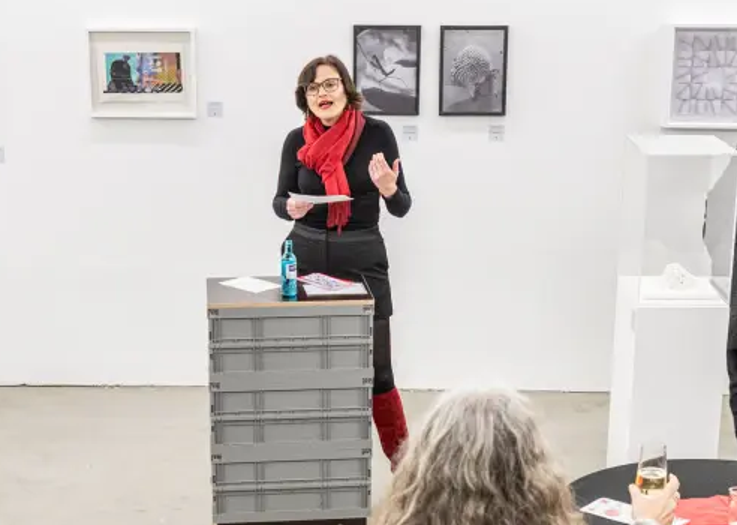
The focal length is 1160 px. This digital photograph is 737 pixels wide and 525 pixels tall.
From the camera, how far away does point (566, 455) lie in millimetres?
5857

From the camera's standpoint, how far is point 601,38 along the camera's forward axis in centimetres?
639

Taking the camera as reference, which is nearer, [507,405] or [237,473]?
[507,405]

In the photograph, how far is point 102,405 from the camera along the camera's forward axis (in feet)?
21.3

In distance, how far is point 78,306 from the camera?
6739mm

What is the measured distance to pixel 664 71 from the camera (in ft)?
20.7

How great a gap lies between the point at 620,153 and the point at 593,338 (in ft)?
3.51

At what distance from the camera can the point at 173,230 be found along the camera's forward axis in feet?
21.8

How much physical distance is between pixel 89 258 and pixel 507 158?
246 cm

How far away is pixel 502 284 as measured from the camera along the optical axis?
21.9 ft

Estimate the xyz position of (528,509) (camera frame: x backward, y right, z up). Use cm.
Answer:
(-211, 29, -45)

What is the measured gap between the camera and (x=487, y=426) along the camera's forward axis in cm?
212

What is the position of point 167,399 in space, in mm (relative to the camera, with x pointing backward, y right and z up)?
(-6616, -1160, -789)

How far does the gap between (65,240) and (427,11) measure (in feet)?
7.99

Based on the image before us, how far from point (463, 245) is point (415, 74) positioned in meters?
1.00

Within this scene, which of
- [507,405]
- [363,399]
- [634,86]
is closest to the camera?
[507,405]

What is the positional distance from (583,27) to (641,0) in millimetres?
336

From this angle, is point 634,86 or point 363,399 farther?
point 634,86

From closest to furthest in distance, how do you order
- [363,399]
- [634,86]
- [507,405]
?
[507,405], [363,399], [634,86]

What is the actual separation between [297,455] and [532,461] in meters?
2.49

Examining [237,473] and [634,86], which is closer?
[237,473]

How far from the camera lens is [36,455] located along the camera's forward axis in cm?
577

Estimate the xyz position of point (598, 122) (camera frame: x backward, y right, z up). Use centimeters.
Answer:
(-647, 127, 77)
